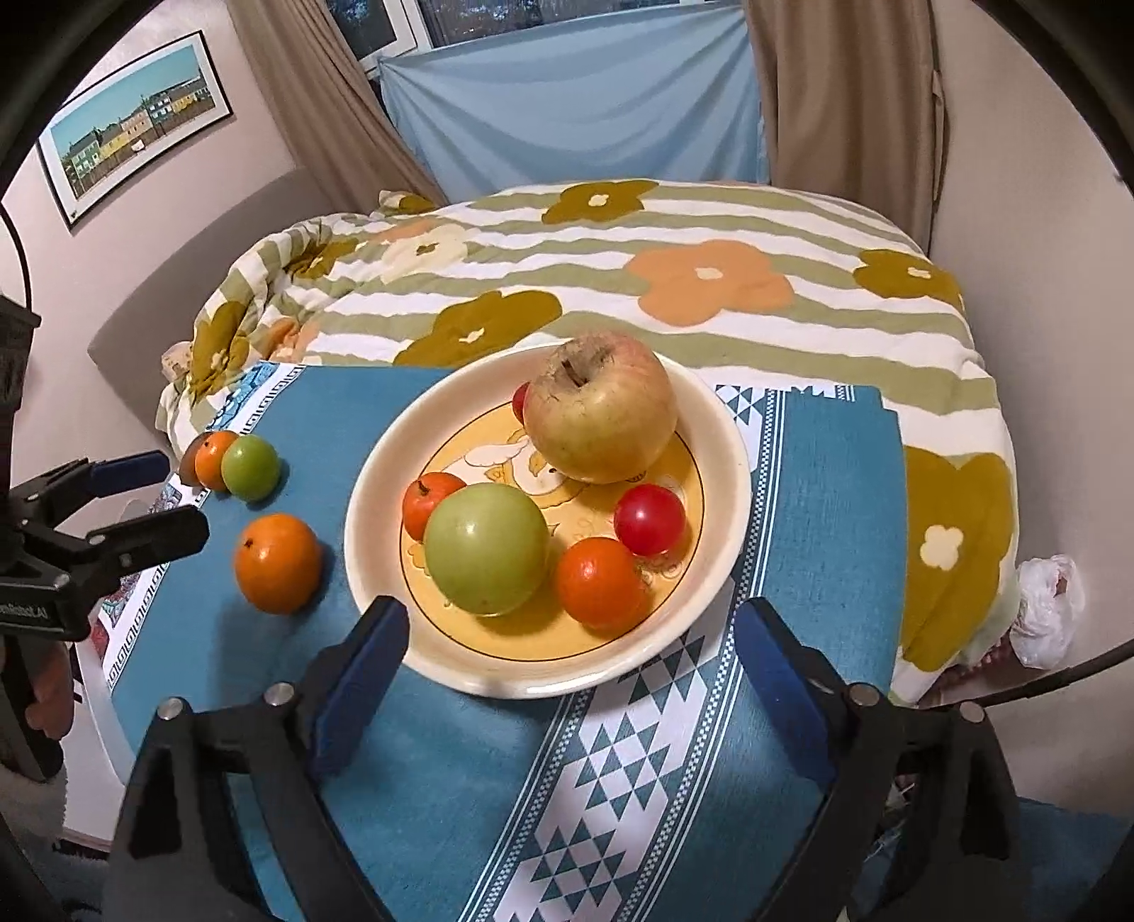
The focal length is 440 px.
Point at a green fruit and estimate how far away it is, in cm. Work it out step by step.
Location: (486, 536)
Edge pixels: (486, 483), (486, 614)
Size in the image = 614 - 483 = 131 px
Real size: about 5.2 cm
Distance = focal length * real size / size in the image = 440 * 5.2 / 131 = 17.5 cm
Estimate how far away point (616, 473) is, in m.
0.190
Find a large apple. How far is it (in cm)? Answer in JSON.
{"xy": [600, 411], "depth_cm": 17.5}
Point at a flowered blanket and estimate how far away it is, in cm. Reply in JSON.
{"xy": [762, 286], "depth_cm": 60.1}
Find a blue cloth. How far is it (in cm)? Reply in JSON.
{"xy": [537, 116], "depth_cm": 106.1}
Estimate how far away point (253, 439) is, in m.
0.269
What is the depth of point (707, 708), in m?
0.153
